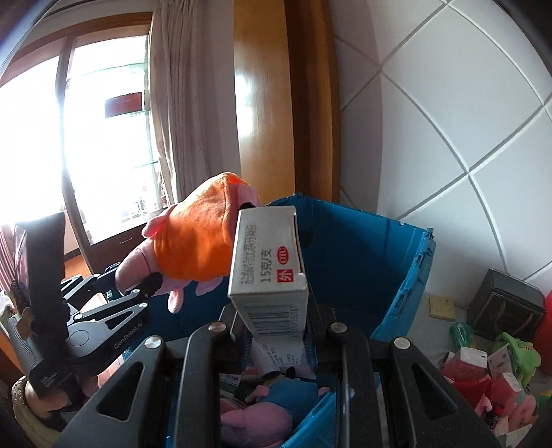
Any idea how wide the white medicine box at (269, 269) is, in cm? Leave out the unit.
2.6

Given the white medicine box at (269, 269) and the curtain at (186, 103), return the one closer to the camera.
white medicine box

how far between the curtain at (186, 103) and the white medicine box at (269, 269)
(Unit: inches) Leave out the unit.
56.9

